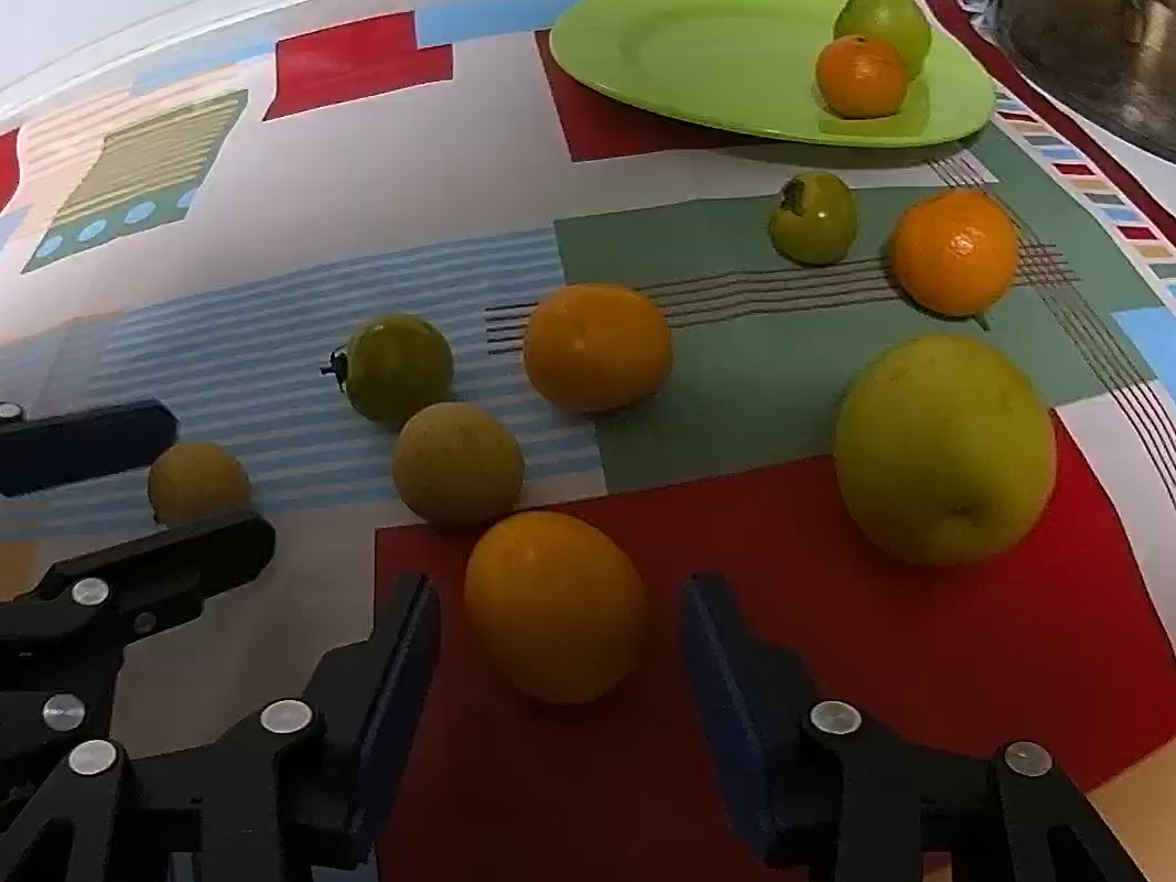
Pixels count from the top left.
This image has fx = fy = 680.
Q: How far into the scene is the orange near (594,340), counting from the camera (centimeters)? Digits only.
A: 15.7
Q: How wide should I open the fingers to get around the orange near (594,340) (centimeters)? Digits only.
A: 3.6
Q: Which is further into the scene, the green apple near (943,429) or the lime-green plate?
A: lime-green plate
